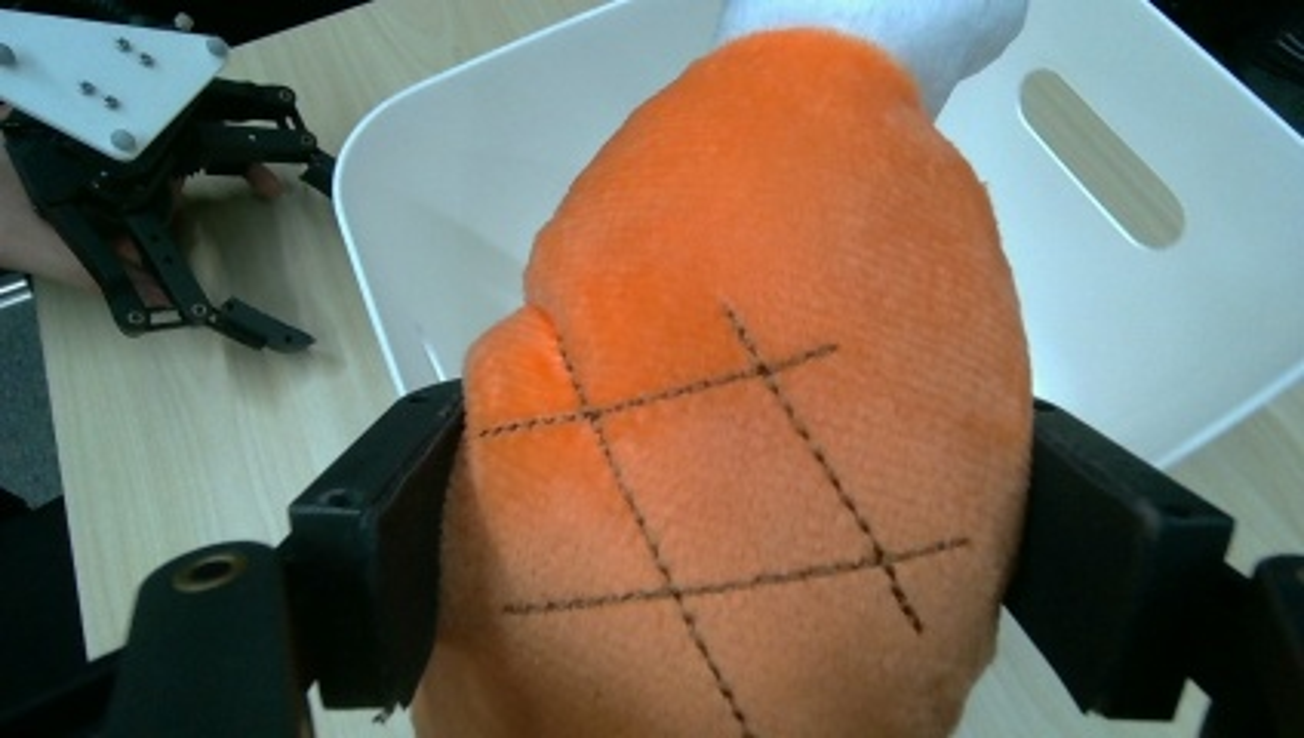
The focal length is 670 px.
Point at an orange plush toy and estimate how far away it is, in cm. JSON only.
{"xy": [755, 447], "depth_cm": 6.3}
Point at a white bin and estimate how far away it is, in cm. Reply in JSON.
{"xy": [1136, 330], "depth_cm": 25.4}
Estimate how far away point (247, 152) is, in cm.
30.8
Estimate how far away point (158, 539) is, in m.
0.293
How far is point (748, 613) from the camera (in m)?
0.061
